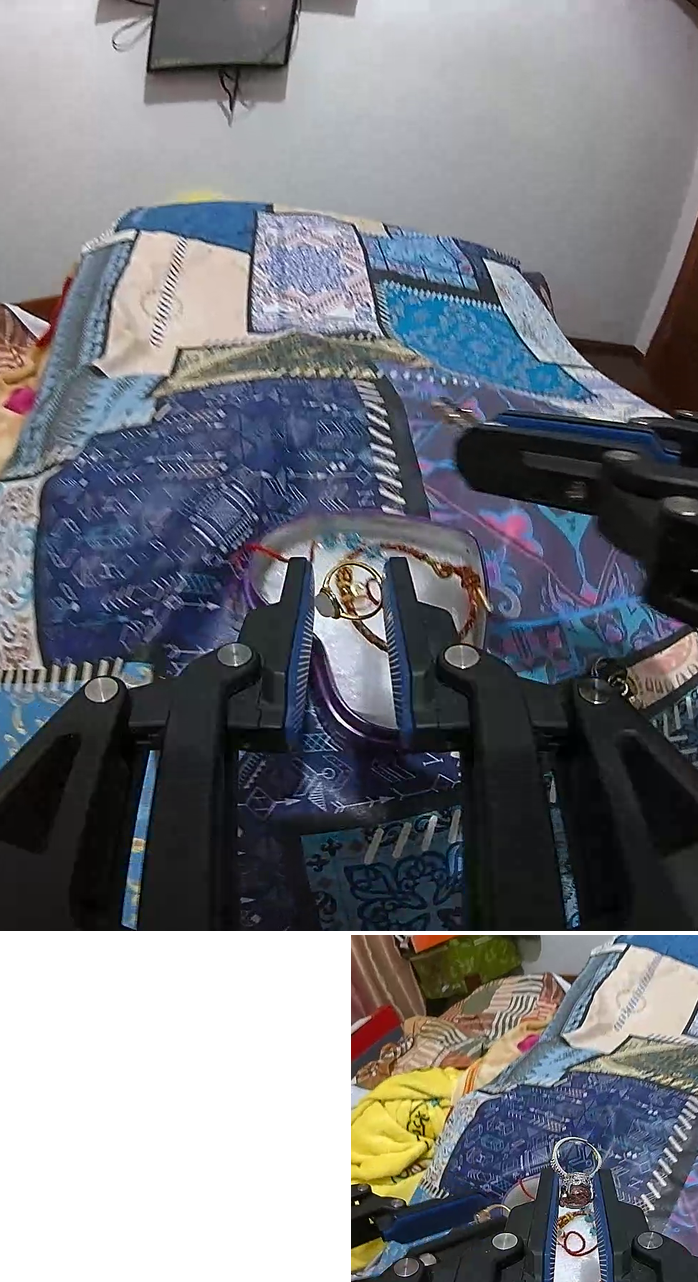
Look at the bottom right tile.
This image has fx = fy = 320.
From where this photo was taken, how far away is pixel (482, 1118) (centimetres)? roughly 31.6 centimetres
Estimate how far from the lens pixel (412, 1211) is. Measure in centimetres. roughly 14.6 centimetres
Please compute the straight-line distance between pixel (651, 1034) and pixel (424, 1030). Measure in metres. roughly 0.708 metres
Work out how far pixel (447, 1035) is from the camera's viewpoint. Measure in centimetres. roughly 89.1 centimetres
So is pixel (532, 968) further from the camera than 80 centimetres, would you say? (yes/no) yes
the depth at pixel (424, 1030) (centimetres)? roughly 92.8 centimetres
